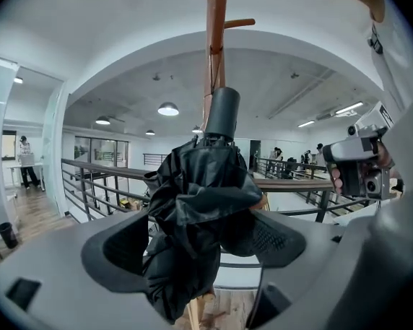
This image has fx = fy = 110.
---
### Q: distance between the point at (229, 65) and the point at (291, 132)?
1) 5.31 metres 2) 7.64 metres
1

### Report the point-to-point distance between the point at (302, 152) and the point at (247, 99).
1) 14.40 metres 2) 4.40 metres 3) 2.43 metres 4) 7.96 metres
2

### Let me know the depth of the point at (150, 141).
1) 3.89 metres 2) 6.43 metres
2

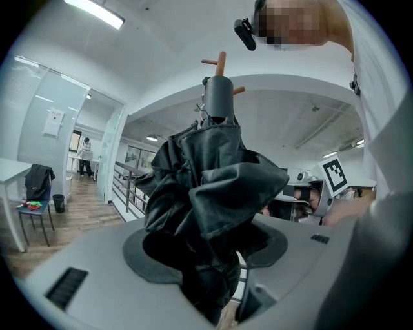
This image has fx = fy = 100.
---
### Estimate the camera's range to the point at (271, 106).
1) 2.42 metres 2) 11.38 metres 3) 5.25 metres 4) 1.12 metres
1

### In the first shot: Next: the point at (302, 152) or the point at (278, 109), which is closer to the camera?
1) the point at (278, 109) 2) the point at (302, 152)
1

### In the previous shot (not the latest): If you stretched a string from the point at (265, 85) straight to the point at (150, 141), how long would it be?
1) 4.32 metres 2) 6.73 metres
2

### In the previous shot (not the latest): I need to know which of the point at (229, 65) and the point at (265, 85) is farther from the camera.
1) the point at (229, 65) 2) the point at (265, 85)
2

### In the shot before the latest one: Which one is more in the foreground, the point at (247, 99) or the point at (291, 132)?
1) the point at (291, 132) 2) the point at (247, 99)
2

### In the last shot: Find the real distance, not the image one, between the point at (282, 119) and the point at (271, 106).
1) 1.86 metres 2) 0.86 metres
2

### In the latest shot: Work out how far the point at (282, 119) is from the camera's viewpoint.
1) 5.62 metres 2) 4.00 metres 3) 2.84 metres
3

